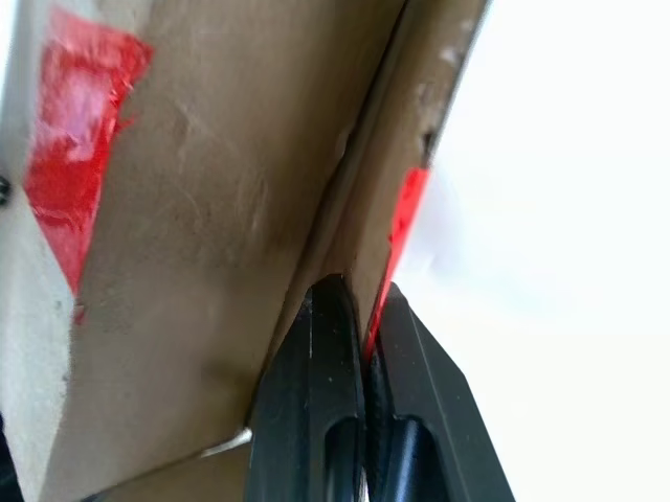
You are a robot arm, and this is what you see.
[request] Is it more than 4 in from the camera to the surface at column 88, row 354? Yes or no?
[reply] No.
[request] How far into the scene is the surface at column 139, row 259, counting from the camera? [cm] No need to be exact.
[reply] It's roughly 7 cm from the lens.
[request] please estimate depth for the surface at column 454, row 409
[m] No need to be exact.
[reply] 0.06 m, roughly.
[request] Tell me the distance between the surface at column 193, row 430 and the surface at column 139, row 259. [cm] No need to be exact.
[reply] 5 cm
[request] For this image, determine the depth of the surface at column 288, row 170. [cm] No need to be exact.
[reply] I'd say 9 cm.
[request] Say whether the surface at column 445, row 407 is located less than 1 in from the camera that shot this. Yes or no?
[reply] No.
